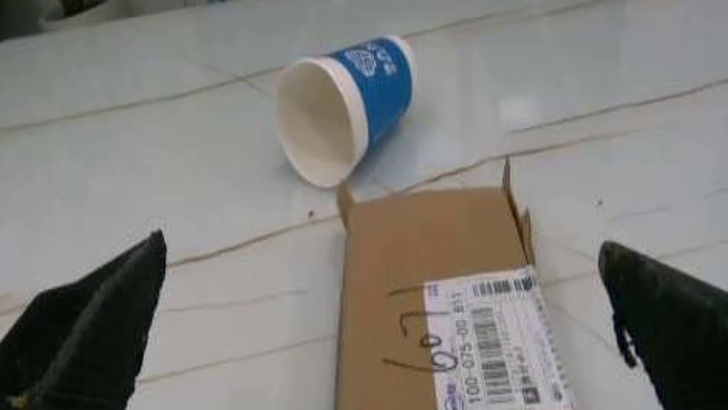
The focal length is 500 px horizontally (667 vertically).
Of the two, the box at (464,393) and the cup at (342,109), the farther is the cup.
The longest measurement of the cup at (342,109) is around 11.8 centimetres.
